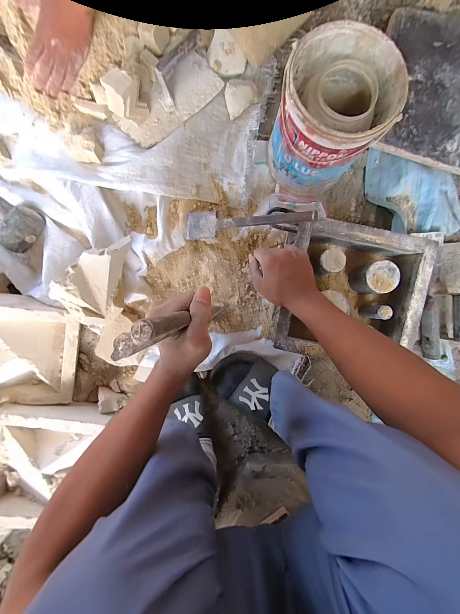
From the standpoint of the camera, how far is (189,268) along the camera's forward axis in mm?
572

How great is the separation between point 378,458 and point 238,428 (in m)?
0.432

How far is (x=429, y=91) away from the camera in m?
0.496

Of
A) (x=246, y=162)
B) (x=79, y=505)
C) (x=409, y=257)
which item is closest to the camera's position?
(x=79, y=505)

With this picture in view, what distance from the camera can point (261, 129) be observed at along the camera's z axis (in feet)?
1.822

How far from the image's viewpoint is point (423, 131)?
497 mm

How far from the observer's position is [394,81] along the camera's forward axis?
1.304ft

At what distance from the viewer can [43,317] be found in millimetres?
478

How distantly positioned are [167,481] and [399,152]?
26.87 inches

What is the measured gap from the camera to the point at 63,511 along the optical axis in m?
0.257

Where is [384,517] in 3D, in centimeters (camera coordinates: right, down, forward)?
(9.9, 13.5, 16.0)

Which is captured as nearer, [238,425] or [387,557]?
[387,557]

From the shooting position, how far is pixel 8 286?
0.545m

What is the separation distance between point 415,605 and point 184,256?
558mm

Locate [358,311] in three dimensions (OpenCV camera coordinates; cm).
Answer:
(26.9, 0.8, 52.3)

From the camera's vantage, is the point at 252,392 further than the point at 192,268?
No

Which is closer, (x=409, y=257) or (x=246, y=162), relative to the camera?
(x=409, y=257)

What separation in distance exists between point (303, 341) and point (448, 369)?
1.229 ft

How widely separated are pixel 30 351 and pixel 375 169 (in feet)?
2.676

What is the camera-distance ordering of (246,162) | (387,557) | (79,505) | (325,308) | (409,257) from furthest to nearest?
(246,162)
(409,257)
(325,308)
(79,505)
(387,557)

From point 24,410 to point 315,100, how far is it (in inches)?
29.80

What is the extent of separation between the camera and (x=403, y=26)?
0.486 metres

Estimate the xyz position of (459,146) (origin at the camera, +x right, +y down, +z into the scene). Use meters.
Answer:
(0.462, -0.322, 0.505)
